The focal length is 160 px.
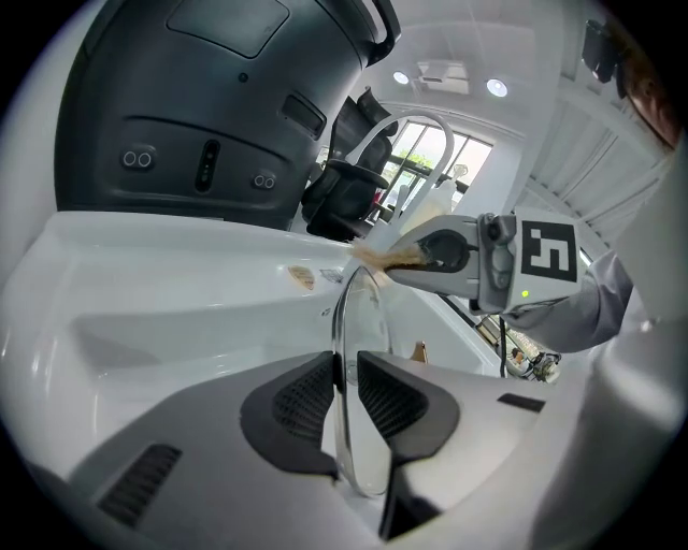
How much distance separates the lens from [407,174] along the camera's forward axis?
4.64 meters

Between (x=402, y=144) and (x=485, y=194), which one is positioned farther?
(x=402, y=144)

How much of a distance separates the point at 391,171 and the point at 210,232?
20.498 ft

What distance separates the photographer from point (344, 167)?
45.8cm

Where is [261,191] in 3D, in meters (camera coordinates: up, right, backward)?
(0.176, -0.174, -0.302)

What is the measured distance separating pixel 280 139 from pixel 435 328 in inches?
22.02

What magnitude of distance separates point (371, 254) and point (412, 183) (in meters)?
5.73

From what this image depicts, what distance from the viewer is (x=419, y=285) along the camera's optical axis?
0.532 feet

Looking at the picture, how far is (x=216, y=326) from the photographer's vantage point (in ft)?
0.40

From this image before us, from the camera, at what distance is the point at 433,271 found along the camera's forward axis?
157 mm

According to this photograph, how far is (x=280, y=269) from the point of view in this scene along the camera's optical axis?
20.5 centimetres

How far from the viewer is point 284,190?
0.35m

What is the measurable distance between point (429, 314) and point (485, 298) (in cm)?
28.9

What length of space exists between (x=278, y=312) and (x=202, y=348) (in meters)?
0.09

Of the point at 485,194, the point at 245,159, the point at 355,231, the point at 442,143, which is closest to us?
the point at 245,159

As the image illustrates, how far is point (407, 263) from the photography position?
16.8cm

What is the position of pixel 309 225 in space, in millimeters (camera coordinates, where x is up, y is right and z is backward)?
(195, -137, -622)

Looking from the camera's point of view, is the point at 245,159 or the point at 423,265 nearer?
the point at 423,265

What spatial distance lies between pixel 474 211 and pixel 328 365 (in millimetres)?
4930

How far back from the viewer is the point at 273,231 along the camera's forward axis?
0.710 feet

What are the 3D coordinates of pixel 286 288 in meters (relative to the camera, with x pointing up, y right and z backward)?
(-0.017, -0.068, -0.187)

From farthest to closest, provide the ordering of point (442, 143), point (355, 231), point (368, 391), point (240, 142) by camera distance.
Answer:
1. point (442, 143)
2. point (355, 231)
3. point (240, 142)
4. point (368, 391)

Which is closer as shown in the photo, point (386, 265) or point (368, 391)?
point (368, 391)
